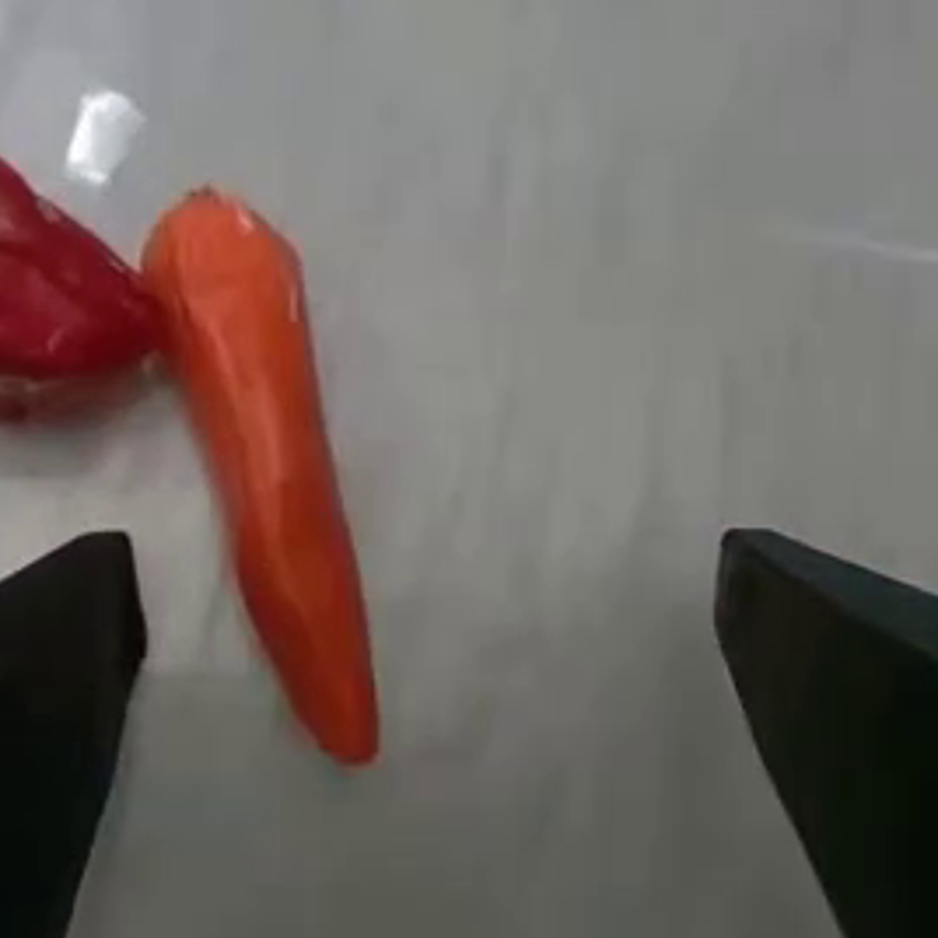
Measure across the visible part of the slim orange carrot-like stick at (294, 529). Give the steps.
Actual size ≈ 5.2 cm
Edge pixels: (197, 190), (361, 762)
Size in the image = √((361 - 197)² + (762 - 190)²) = 595 px
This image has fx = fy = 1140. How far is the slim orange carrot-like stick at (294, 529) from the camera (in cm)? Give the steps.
Distance from the camera = focal length × actual size / size in the image = 1140 × 5.2 / 595 = 10.0 cm
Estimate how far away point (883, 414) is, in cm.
11.4
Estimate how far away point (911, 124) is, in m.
0.126
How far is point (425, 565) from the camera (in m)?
0.104
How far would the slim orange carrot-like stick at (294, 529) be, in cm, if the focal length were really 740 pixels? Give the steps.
Distance from the camera = focal length × actual size / size in the image = 740 × 5.2 / 595 = 6.5 cm
